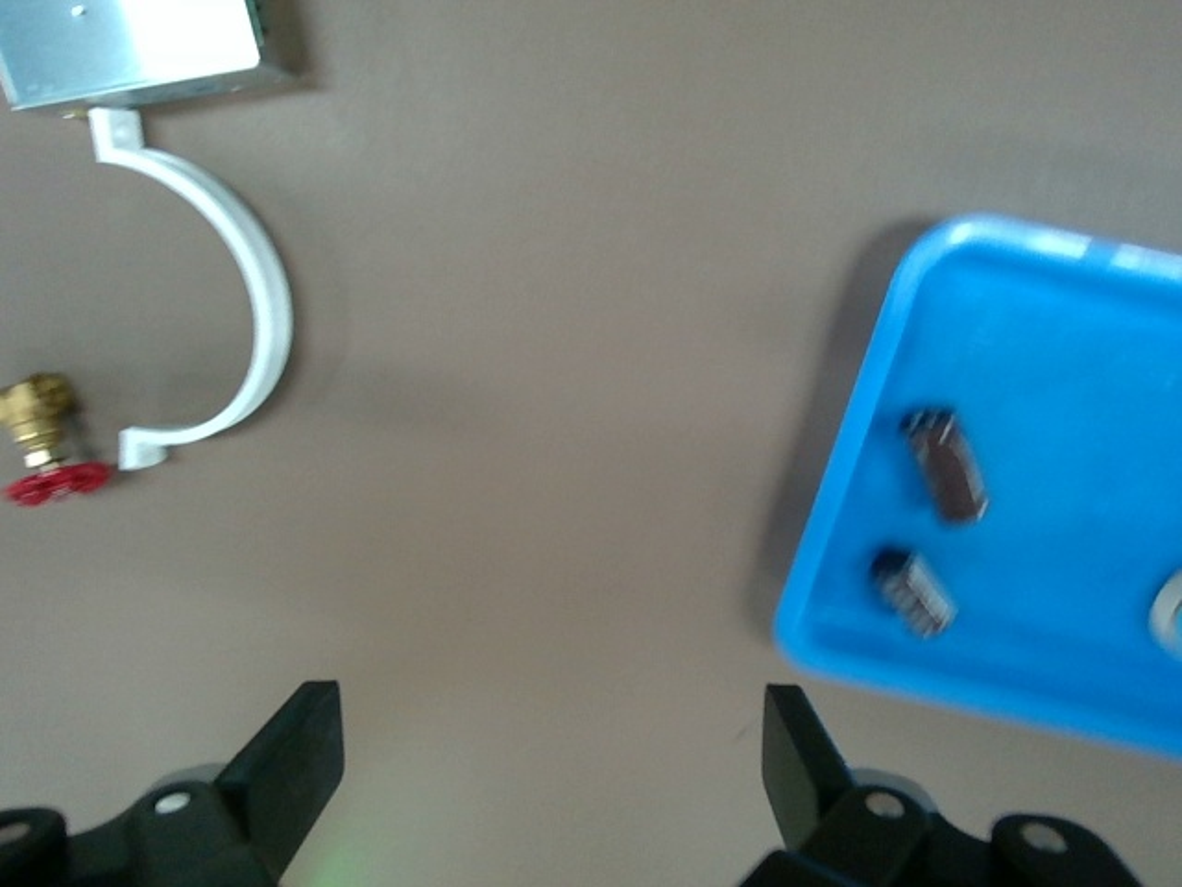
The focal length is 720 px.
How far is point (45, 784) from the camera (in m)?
0.548
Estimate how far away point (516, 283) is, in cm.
39.2
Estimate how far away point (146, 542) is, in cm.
46.7
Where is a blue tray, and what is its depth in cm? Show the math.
Pixel: (1040, 331)
Edges: (973, 708), (1079, 235)
Span in the image = √((1079 − 973)² + (708 − 235)²) = 485 px
Physical span ≈ 27.0 cm
Distance from the camera = focal length × physical span / span in the image = 720 × 27.0 / 485 = 40.1 cm
